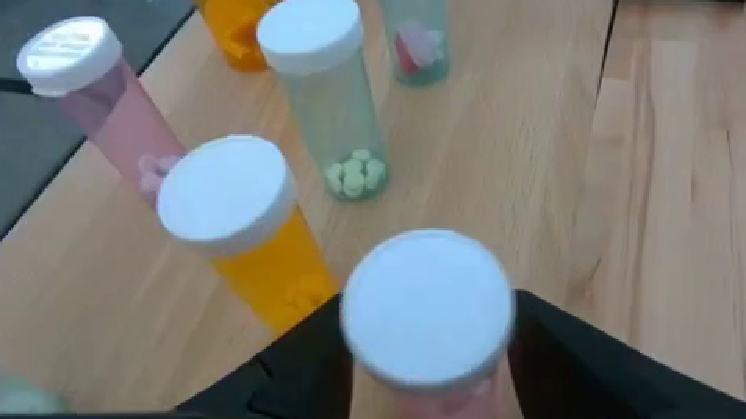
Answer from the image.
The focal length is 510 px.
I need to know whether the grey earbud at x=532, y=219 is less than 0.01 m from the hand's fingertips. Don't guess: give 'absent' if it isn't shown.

absent

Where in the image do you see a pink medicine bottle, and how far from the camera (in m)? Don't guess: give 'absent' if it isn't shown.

x=432, y=333, 0.08 m

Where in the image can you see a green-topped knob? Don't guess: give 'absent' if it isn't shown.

absent

